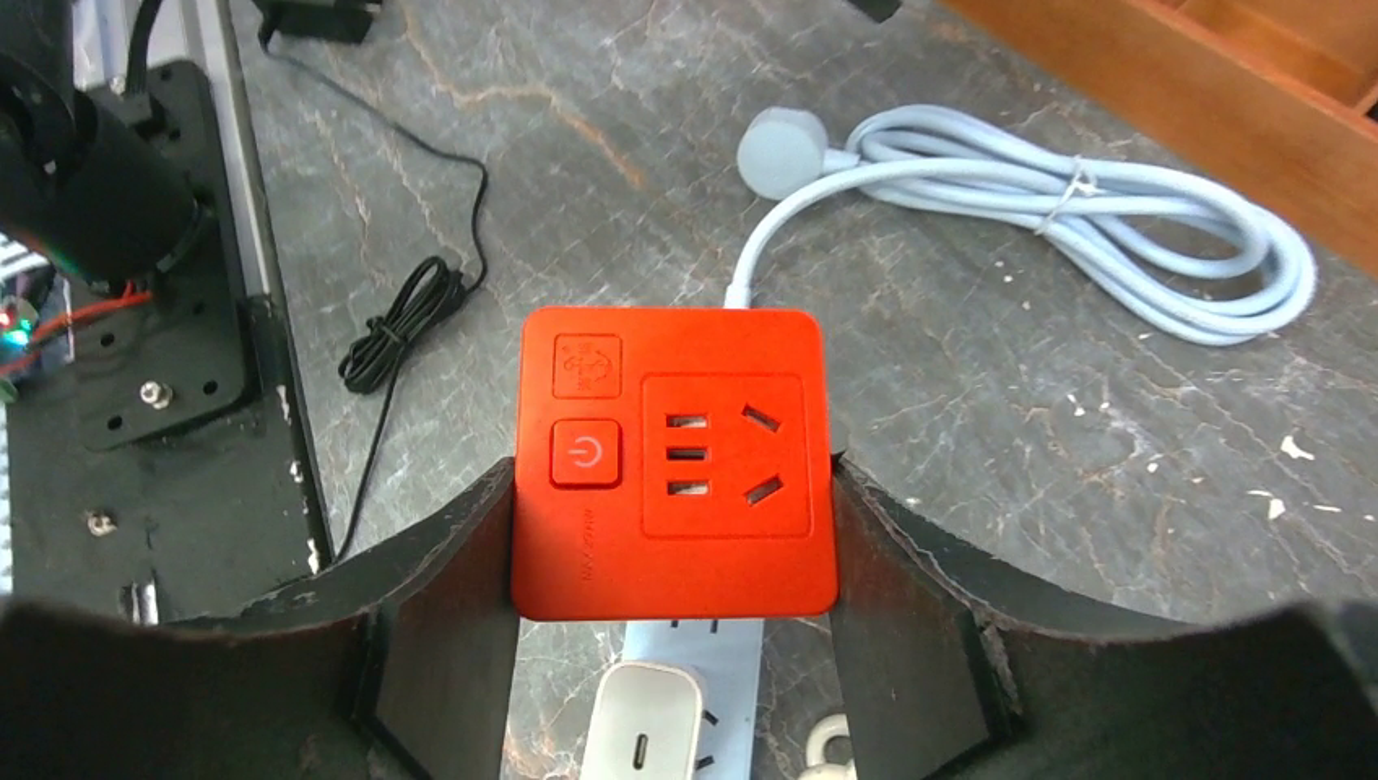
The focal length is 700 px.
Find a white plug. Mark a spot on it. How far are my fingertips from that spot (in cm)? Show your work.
Where the fingertips would meet: at (678, 471), depth ~ 15.0 cm
White plug: at (647, 702), depth ~ 18.0 cm
Forward = object depth - fingertip depth = 18.0 - 15.0 = 3.0 cm
Right of the fingertips ~ -0.8 cm
Down from the fingertips ~ 6.3 cm
Distance = sqrt(forward**2 + right**2 + down**2) = sqrt(3.0**2 + (-0.8)**2 + 6.3**2) = 7.0 cm
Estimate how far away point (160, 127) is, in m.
0.337
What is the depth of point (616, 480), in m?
0.127
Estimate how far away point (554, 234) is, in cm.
31.2
